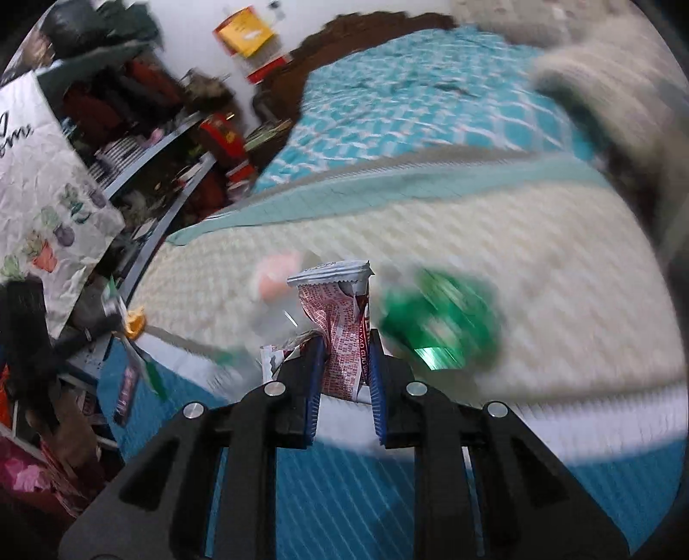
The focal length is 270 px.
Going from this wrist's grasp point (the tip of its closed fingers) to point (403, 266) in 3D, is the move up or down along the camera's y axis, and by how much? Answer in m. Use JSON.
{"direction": "up", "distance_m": 0.049}

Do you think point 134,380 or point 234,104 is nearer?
point 134,380

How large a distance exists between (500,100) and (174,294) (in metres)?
0.907

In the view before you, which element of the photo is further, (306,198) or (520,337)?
(306,198)

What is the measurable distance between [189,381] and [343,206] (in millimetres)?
384

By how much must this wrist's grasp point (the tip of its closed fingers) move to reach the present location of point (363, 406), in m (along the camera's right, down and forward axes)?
(0.017, 0.077, 0.085)

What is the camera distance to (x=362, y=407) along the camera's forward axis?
0.214 metres

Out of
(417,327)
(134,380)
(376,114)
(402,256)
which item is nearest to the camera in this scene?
(417,327)

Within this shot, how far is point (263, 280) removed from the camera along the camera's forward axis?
33.2 cm

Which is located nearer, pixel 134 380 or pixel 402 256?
pixel 402 256

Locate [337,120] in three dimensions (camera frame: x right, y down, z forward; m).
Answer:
(-0.023, -0.602, 0.894)

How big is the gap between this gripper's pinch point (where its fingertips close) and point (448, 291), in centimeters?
10.9

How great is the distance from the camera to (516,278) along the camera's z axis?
0.746 feet

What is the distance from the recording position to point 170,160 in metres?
1.416

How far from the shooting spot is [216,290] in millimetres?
439

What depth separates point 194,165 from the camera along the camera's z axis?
1579 mm

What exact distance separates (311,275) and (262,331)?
0.240 m

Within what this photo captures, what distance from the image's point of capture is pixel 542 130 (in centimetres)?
36.1

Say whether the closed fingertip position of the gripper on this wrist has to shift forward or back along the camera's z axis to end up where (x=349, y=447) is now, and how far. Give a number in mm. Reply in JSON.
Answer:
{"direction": "forward", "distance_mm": 63}

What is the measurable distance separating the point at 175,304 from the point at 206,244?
17.6 cm

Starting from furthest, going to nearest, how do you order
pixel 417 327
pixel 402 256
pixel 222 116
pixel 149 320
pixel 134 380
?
pixel 222 116
pixel 149 320
pixel 134 380
pixel 402 256
pixel 417 327

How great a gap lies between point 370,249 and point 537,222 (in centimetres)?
22.1

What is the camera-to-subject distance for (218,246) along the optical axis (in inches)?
21.53

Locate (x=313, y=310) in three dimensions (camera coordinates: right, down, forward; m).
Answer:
(-0.014, 0.015, 0.121)

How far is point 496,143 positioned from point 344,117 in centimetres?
69.4

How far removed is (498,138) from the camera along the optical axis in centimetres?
39.7

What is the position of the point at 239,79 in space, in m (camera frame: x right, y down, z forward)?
(-0.851, -1.622, 1.608)
